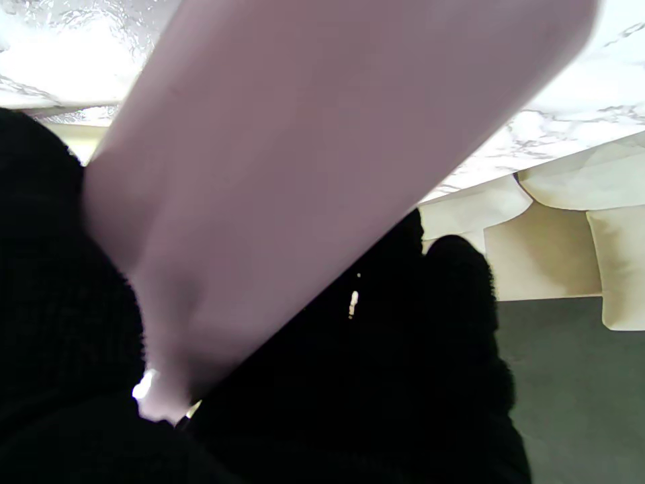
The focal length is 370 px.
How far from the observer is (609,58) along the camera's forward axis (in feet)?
0.850

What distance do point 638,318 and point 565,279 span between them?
8.2 centimetres

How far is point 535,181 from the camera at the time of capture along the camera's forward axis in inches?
20.85

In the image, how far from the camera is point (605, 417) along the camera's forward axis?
0.442m

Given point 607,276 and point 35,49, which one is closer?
point 35,49

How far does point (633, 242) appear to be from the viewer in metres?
0.460

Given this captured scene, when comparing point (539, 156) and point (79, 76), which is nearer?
point (79, 76)

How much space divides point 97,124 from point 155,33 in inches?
5.43

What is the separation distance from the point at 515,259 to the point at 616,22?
0.360 meters

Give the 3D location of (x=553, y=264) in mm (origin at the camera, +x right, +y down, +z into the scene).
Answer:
(301, 30, 511)

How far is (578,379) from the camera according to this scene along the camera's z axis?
1.531 feet

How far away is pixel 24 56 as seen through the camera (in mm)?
238

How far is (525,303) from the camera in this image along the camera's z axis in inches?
20.53

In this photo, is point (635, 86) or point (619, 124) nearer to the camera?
point (635, 86)

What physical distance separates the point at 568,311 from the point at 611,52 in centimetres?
33.9

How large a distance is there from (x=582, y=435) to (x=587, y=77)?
1.324 feet

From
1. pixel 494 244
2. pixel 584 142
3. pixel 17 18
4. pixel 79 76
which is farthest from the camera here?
pixel 494 244

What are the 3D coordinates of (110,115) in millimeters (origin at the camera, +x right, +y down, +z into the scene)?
(-184, -110, 305)

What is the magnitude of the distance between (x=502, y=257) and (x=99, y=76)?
1.751ft

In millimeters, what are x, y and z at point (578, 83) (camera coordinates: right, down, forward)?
(181, -113, 283)

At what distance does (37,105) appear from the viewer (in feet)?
0.950

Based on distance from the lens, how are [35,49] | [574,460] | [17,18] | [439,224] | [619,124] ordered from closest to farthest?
[17,18], [35,49], [619,124], [574,460], [439,224]

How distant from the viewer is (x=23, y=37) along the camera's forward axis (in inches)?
8.80
